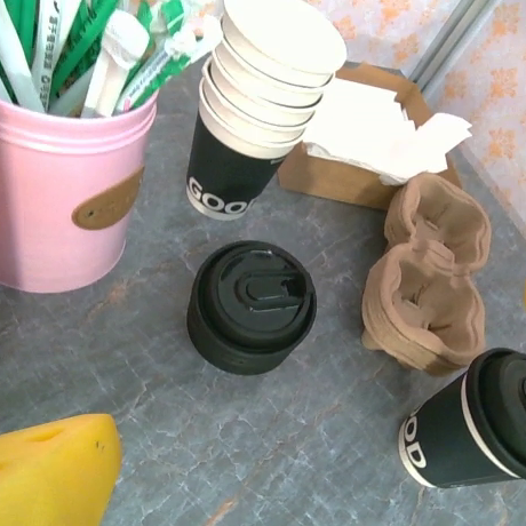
(1) Panning which way, left or right, would carry the pink cup at [46, 228] out of view before it ever reaches the centre?
Solution: Right
(2) Would a robot that believes the pink cup at [46, 228] is further left than the brown pulp cup carrier at [422, 302] in this view be mistaken?
Solution: No
